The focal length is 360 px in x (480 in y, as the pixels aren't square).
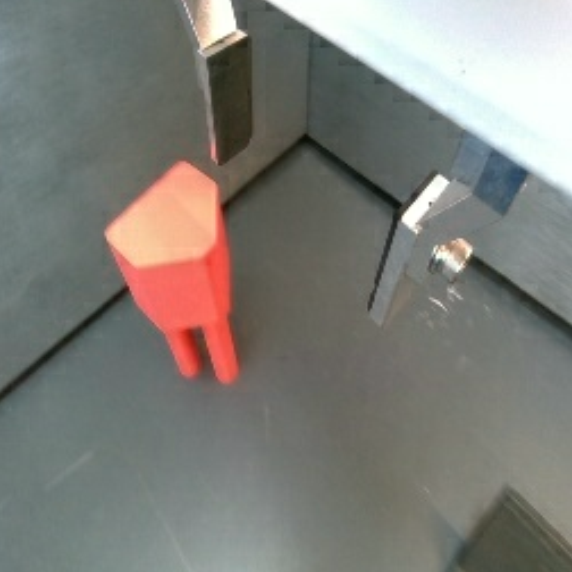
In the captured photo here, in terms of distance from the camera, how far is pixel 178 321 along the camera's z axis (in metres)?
0.185

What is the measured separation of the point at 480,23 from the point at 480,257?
0.235 meters

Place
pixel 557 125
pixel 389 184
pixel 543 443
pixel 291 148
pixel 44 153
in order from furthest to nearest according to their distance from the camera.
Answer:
pixel 291 148 > pixel 389 184 > pixel 44 153 > pixel 543 443 > pixel 557 125

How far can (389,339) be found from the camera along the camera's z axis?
25.0cm

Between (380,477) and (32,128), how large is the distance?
0.908 ft

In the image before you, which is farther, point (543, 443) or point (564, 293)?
point (564, 293)

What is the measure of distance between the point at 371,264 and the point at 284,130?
0.438 ft

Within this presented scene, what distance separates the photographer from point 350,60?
0.318m

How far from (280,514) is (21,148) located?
0.241 m

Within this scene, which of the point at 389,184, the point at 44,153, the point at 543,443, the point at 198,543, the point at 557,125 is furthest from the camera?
the point at 389,184

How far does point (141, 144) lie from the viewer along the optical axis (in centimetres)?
27.2

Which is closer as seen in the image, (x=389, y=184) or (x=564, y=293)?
(x=564, y=293)

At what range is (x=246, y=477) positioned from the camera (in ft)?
0.688

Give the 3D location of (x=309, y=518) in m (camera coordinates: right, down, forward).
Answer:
(0.013, 0.098, 0.198)

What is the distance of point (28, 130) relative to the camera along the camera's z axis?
229 mm

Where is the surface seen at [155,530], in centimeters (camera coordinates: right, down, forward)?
(-7.4, 10.4, 19.7)

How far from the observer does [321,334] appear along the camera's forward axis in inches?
10.02

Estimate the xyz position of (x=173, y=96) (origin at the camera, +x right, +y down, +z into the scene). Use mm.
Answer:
(-89, -112, 277)

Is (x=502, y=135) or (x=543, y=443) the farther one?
(x=543, y=443)

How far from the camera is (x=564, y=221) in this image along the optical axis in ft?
0.780

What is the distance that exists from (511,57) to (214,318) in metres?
0.153

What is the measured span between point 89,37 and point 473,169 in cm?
24.8

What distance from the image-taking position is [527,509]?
6.45 inches
